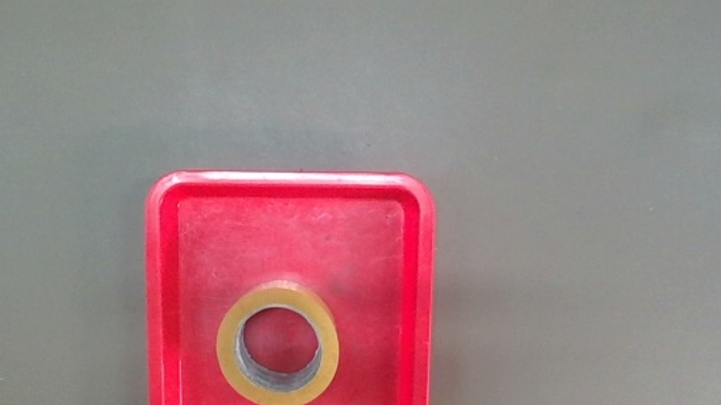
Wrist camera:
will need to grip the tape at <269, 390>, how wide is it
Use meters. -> 0.111 meters
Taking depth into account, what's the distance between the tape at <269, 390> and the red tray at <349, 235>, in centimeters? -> 16.3 centimeters
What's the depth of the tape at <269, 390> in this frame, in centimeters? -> 49.9 centimeters
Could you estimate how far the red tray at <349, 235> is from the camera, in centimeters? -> 53.0 centimeters
